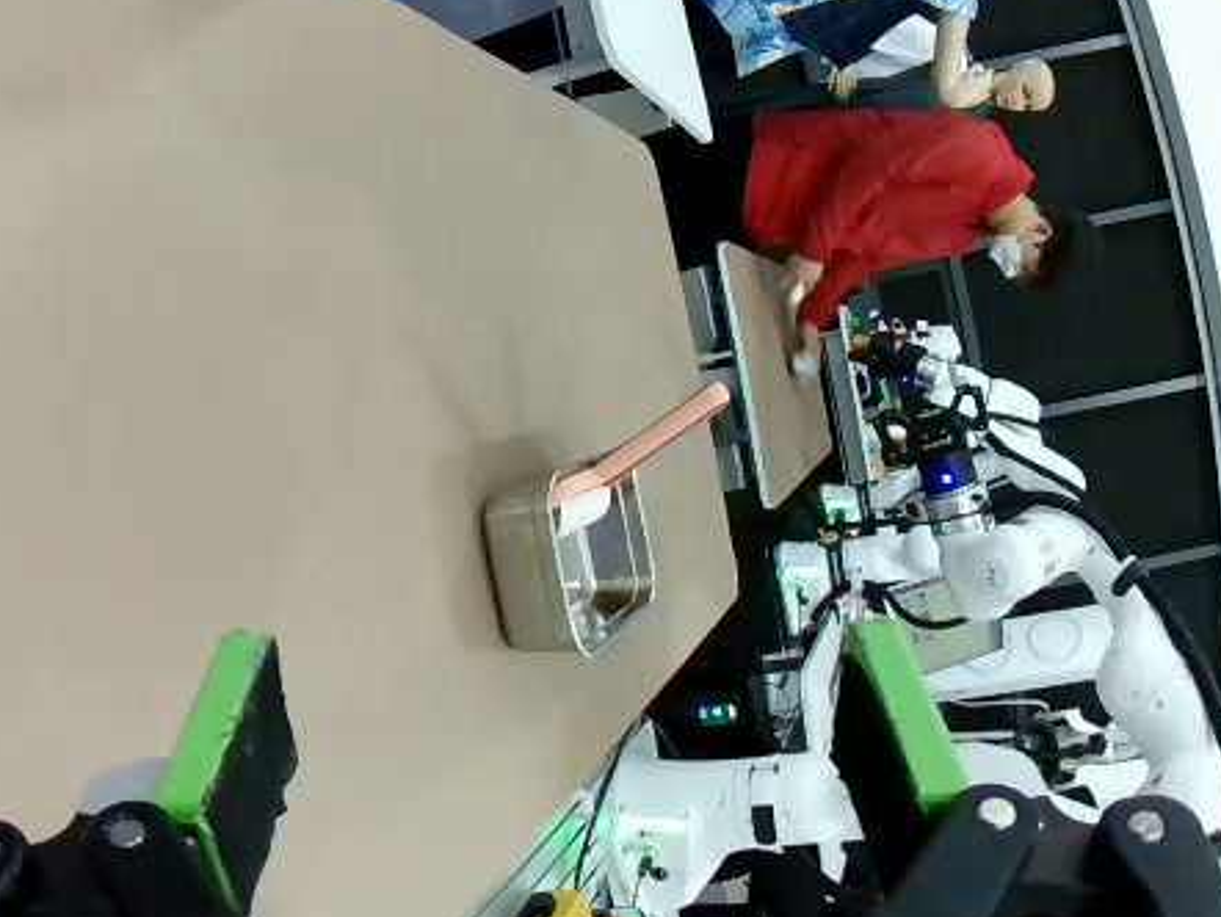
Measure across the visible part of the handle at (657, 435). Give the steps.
Physical size ≈ 10.8 cm
Opposite edges: (598, 475), (727, 389)
Apparent size = sqrt((727 - 598)^2 + (475 - 389)^2) = 155 px
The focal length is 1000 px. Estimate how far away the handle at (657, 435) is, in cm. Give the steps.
Distance = focal length * physical size / apparent size = 1000 * 10.8 / 155 = 69.7 cm
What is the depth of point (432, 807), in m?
0.533
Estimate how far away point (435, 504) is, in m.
0.611
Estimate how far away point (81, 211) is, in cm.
38.5
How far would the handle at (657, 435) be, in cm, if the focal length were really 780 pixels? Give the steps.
Distance = focal length * physical size / apparent size = 780 * 10.8 / 155 = 54.3 cm
